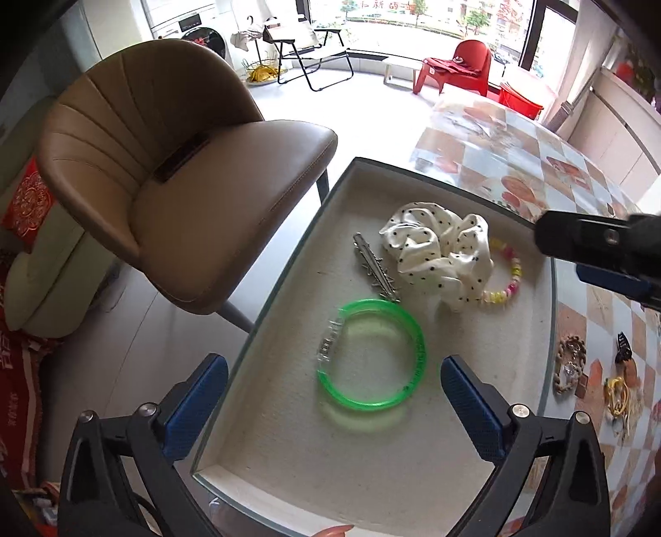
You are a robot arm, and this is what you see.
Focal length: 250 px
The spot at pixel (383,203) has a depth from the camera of 23.1cm.
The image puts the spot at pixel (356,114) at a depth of 126.0cm.
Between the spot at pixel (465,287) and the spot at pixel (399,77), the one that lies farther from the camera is the spot at pixel (399,77).
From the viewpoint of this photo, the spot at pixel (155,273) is 37.4cm away.
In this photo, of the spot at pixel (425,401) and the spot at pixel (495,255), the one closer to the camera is the spot at pixel (425,401).
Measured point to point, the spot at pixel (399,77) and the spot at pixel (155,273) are 205.9cm apart.
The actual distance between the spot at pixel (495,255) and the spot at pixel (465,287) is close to 8.5cm.
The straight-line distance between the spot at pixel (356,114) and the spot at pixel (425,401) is 153.9cm.
